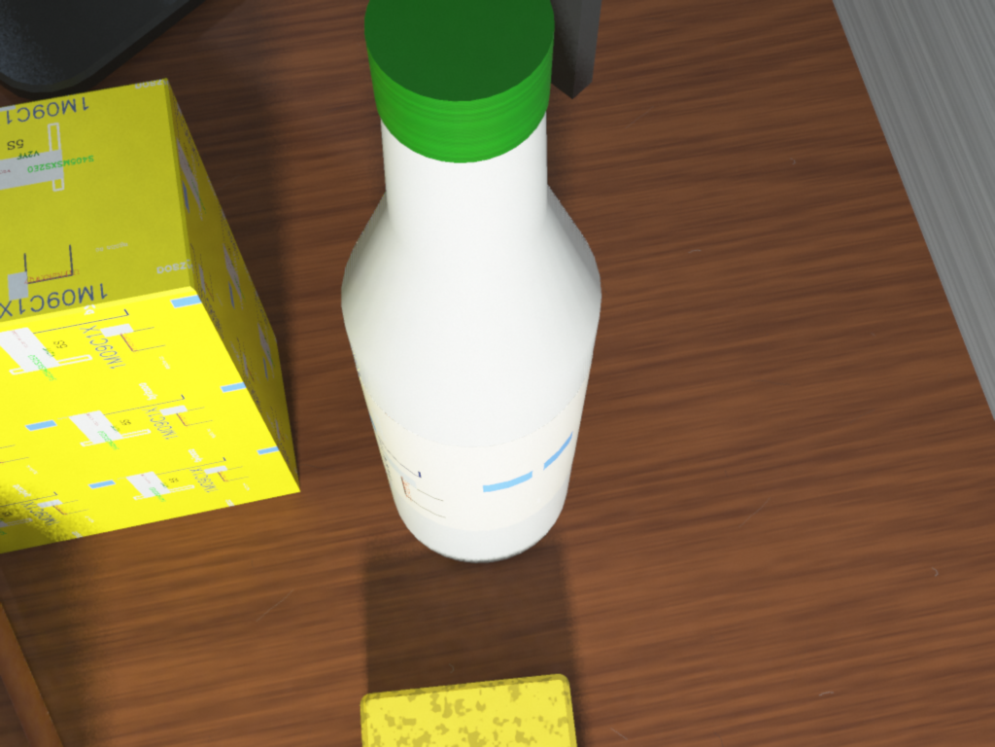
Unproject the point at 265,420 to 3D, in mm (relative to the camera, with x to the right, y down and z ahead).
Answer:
(-67, 14, 337)

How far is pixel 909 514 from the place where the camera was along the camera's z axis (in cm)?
39.1

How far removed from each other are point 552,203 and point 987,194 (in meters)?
0.209

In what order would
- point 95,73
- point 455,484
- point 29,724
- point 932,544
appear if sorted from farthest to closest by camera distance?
point 95,73, point 932,544, point 29,724, point 455,484

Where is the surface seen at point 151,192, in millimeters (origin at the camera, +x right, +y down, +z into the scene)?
(-79, -41, 266)

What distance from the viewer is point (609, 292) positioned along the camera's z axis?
0.424 metres

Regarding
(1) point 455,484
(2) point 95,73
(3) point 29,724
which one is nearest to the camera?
(1) point 455,484

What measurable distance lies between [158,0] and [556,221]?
292mm

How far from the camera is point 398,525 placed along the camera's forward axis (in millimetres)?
390

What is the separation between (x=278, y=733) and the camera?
1.194ft

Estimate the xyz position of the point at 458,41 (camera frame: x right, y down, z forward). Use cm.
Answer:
(-0.6, -5.2, 18.2)

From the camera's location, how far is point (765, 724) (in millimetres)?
365

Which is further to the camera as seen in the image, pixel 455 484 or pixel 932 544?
pixel 932 544

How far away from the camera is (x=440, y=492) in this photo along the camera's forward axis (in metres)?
0.318

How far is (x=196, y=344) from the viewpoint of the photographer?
0.920 ft

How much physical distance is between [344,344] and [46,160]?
0.524 feet

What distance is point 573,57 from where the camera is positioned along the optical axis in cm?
30.2

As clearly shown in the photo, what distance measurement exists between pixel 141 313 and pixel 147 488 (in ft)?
0.376

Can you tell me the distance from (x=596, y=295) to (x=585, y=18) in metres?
0.074

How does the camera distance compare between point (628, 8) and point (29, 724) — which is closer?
point (29, 724)

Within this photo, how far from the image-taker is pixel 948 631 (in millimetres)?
376

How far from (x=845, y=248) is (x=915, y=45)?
0.075 meters
